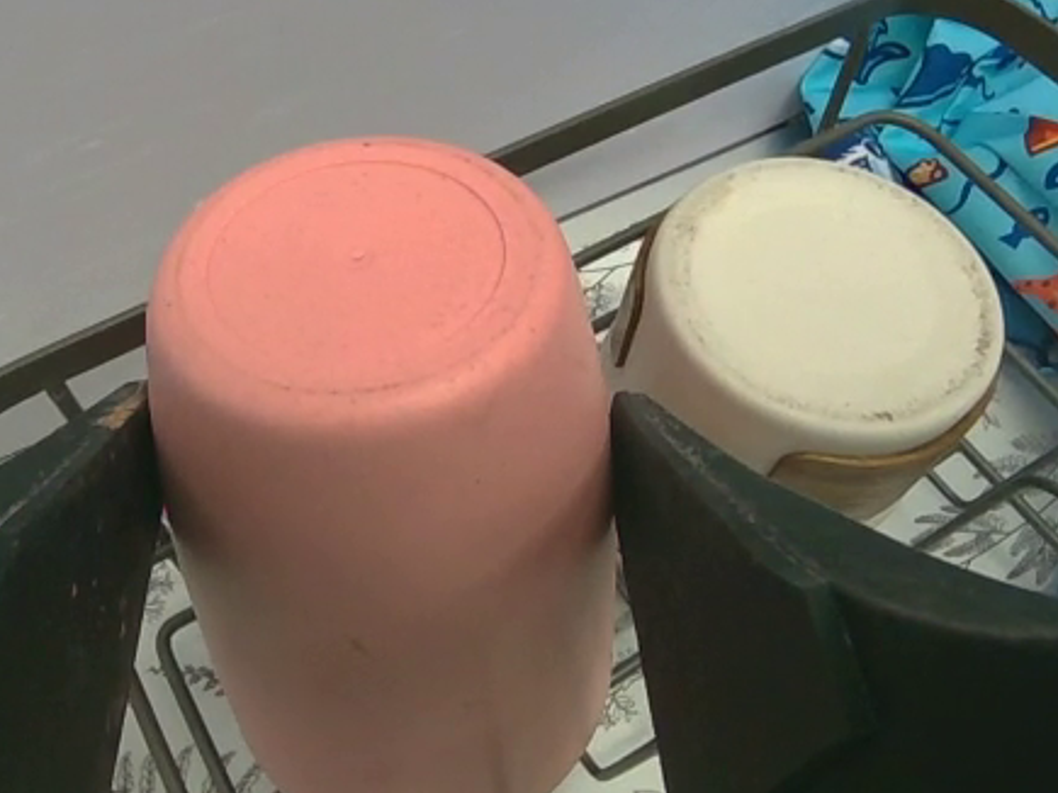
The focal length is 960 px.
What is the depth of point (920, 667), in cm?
6.1
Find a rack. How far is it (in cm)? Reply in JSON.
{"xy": [52, 368], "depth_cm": 15.7}
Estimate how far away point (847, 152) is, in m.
0.324
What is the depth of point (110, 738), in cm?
12.0
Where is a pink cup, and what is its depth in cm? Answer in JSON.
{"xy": [380, 400], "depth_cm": 10.1}
